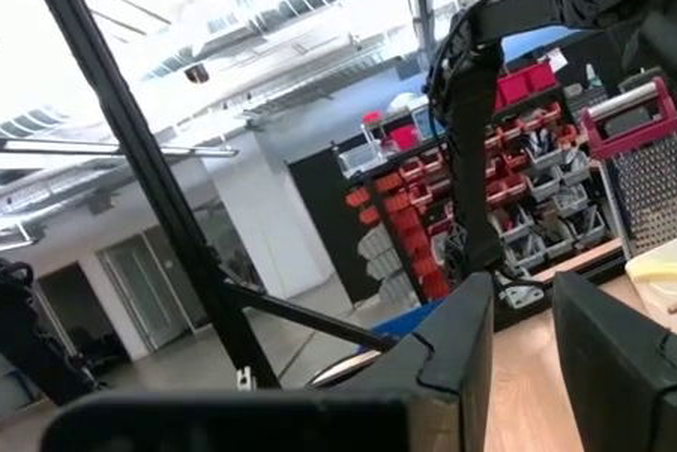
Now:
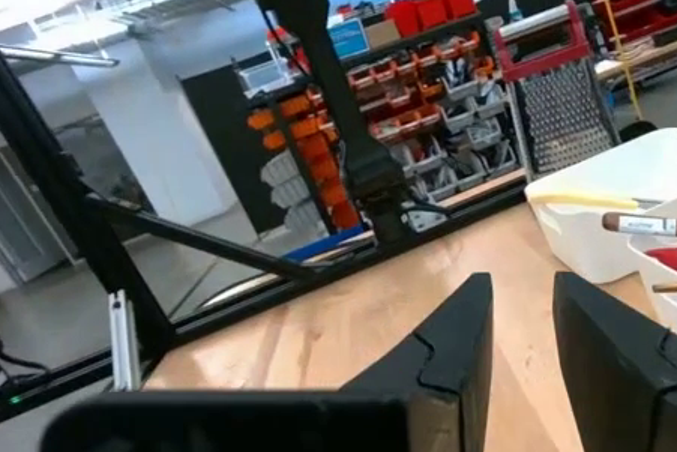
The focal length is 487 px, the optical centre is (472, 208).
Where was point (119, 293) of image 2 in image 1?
[245, 370]
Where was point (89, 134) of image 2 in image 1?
[211, 215]
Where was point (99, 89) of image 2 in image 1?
[222, 176]
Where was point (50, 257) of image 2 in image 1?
[176, 326]
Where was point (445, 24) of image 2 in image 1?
[527, 98]
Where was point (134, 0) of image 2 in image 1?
[252, 99]
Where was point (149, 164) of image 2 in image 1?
[259, 240]
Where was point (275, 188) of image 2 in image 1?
[370, 261]
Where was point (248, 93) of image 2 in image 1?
[346, 174]
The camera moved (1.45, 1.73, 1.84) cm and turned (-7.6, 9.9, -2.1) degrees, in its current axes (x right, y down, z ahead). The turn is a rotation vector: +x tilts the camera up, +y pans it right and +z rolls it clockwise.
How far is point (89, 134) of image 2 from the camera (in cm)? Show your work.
In image 1: (211, 215)
Lens distortion: small
Without the rotation = (211, 215) rotated by (7.6, -9.9, 2.1) degrees = (88, 134)
Shift in x = 88 − 89 = -1 px, too small to triangulate
Depth by eye ≈ 413.7 cm
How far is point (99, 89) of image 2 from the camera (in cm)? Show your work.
In image 1: (222, 176)
Lens distortion: small
Without the rotation = (222, 176) rotated by (7.6, -9.9, 2.1) degrees = (100, 90)
Shift in x = 100 − 99 = 1 px, too small to triangulate
Depth by eye ≈ 407.9 cm
